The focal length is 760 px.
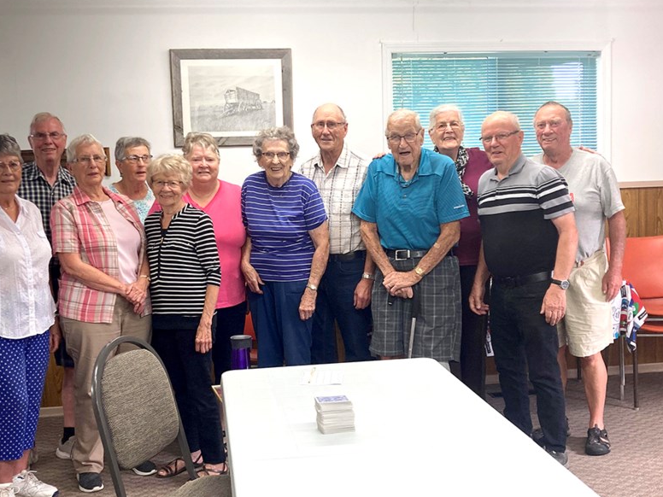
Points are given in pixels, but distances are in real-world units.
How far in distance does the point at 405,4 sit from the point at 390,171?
89.3 inches

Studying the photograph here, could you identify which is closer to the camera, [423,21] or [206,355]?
[206,355]

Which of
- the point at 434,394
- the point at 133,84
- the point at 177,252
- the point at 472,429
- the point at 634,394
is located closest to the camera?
the point at 472,429

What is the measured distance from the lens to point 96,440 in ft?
10.6

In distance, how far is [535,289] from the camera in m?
3.27

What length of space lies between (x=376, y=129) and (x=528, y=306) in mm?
2310

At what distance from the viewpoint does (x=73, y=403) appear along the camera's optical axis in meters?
3.59

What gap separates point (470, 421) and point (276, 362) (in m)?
1.77

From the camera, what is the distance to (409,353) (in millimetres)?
3389

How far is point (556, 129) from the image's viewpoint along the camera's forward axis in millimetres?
3459

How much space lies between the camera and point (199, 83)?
5.08 m

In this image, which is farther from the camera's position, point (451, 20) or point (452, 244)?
point (451, 20)

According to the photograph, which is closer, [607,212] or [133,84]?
[607,212]

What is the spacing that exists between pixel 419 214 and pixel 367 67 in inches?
85.9

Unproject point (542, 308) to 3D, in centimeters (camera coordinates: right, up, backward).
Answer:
(90, -26, -326)

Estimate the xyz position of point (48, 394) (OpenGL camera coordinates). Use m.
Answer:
(-1.64, -0.85, -4.34)

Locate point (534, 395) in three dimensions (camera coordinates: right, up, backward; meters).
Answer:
(1.21, -0.88, -4.54)

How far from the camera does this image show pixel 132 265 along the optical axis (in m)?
3.13

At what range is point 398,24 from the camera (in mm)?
5213

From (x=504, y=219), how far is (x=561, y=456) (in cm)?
111

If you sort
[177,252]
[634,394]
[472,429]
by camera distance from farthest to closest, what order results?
[634,394]
[177,252]
[472,429]

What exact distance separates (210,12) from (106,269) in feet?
8.53

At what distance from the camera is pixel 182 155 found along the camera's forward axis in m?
3.15
